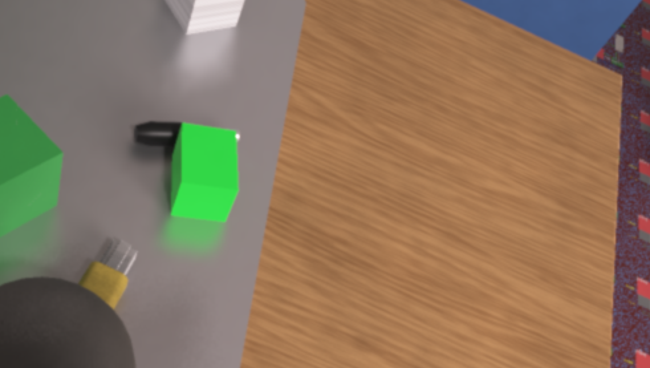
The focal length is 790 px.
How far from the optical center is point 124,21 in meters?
0.431

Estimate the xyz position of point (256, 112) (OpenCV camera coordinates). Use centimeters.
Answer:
(-3.7, -3.8, 42.3)

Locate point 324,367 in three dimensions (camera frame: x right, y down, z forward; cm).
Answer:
(0.0, 8.1, 34.5)

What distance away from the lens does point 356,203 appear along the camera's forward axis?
0.411 m

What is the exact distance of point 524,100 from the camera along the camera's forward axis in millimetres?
513

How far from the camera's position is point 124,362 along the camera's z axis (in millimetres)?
256

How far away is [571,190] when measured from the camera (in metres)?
0.475

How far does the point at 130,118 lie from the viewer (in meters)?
0.390

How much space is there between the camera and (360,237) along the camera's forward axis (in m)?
0.398

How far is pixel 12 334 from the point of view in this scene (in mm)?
235
